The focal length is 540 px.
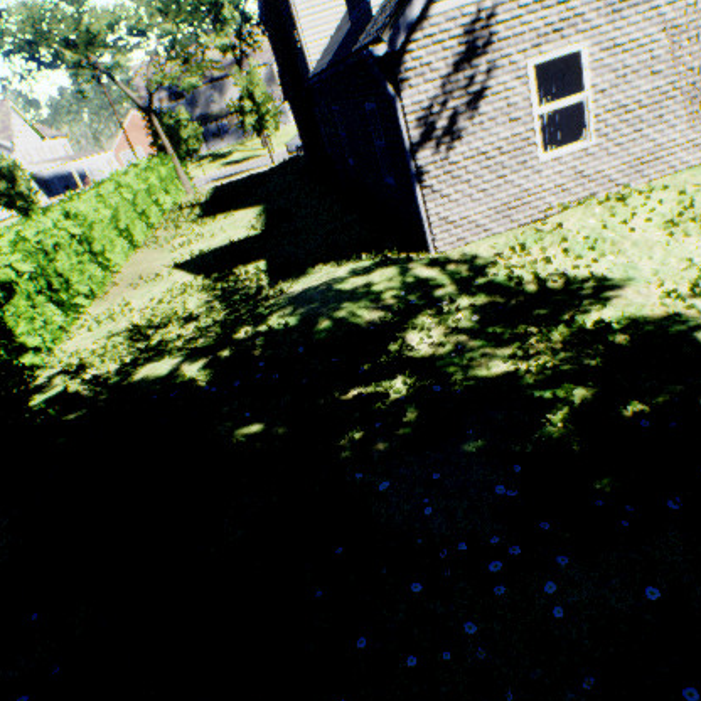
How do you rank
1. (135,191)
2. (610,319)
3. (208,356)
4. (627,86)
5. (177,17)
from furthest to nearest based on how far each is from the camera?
(177,17)
(135,191)
(627,86)
(208,356)
(610,319)

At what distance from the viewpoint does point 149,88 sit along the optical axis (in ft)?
106

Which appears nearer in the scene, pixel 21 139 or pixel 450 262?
pixel 450 262

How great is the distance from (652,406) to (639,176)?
674 centimetres

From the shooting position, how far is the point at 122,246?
18464mm

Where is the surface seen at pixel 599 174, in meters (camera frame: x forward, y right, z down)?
(9.53, 4.44, -3.14)

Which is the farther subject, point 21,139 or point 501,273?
point 21,139

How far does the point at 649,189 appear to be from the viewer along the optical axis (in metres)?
8.83

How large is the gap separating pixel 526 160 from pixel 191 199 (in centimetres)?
2465

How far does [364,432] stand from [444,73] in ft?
19.9

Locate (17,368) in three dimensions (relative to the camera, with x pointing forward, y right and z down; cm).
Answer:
(1042, -624, 33)

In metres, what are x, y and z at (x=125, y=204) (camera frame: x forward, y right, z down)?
(21.84, -8.80, -5.73)

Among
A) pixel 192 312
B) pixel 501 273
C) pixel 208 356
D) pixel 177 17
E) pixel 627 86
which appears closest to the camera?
pixel 501 273

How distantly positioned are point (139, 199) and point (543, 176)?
20.1 meters

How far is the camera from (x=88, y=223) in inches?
666

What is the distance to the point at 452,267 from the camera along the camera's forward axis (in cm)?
835

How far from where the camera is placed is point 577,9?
844 centimetres

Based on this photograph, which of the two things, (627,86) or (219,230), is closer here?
(627,86)

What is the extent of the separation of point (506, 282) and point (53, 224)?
12.6 m

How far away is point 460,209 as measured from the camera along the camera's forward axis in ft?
30.8

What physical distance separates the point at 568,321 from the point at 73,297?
11.8 meters

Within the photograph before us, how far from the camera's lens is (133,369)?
9036 millimetres

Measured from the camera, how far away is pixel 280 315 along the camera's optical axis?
8399 mm
